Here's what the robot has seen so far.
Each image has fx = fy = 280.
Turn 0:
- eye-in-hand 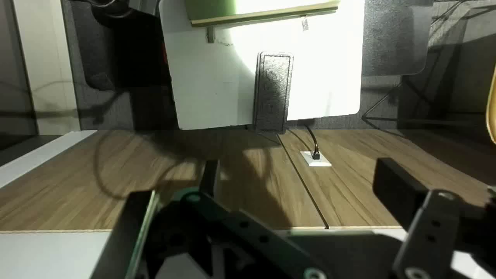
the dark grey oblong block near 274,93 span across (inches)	2.2
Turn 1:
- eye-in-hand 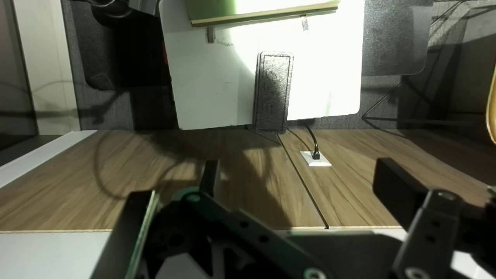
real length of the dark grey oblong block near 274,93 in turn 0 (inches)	4.8
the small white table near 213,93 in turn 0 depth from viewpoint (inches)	17.9
